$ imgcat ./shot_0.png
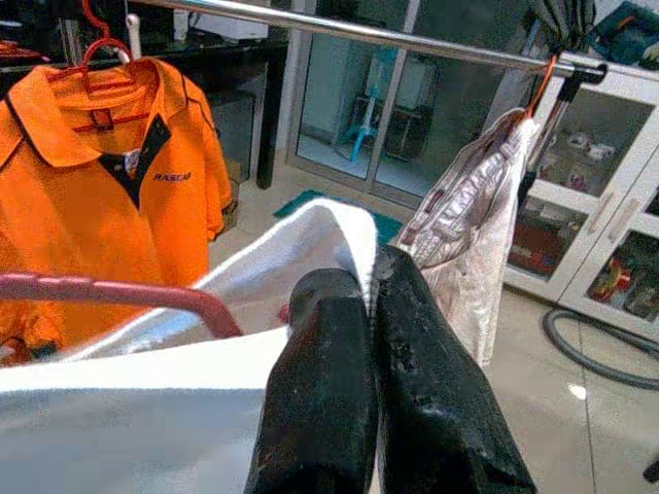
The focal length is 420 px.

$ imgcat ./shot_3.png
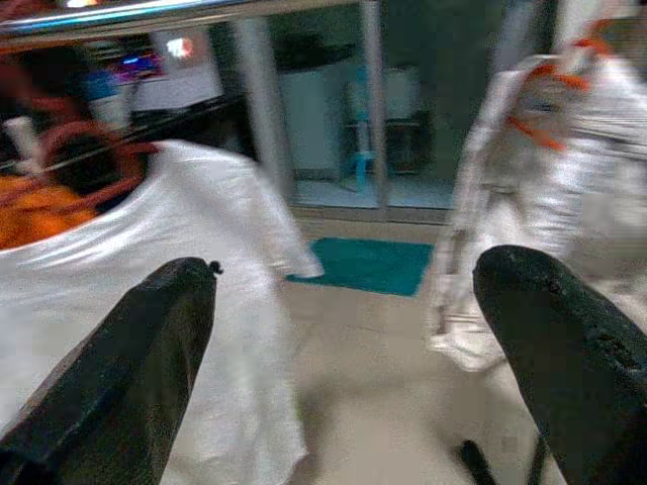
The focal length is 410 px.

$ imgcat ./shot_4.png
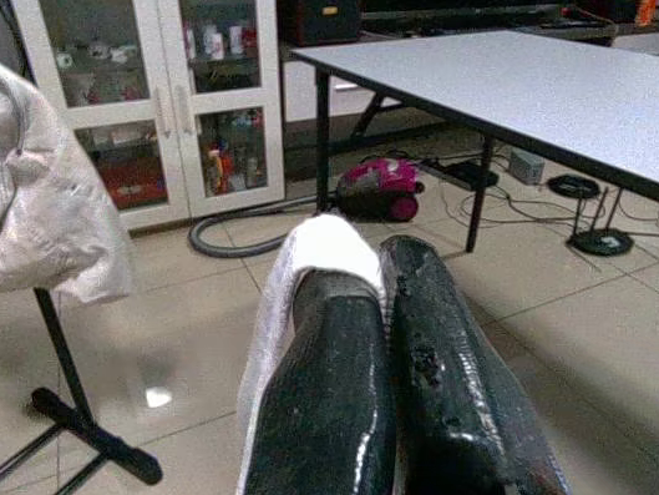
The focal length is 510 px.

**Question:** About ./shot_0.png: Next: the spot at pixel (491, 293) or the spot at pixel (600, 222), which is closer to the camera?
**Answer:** The spot at pixel (491, 293).

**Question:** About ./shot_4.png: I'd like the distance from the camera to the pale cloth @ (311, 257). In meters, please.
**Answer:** Approximately 0.09 m.

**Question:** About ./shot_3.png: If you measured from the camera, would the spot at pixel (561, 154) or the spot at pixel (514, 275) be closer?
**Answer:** The spot at pixel (514, 275).

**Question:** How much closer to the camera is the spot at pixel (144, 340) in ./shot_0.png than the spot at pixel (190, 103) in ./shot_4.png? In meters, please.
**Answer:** 1.33 m.

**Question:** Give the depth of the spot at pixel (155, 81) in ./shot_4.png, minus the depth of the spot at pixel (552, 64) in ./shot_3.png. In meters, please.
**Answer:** 1.03 m.

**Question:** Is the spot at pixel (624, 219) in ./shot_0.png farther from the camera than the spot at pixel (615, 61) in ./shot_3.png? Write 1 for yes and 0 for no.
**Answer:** 1

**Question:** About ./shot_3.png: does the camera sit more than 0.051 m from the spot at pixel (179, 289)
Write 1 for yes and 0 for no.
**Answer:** 1

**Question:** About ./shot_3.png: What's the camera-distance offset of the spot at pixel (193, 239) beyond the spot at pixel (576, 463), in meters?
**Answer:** Approximately 0.31 m.

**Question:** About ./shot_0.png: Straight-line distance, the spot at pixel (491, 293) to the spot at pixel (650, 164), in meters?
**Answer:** Approximately 0.96 m.

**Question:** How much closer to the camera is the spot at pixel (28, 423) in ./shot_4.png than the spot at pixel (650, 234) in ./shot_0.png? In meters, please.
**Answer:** 0.24 m.

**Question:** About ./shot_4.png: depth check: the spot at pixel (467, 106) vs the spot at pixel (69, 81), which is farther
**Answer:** The spot at pixel (69, 81).

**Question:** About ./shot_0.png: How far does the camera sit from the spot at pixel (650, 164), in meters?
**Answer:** Approximately 1.20 m.

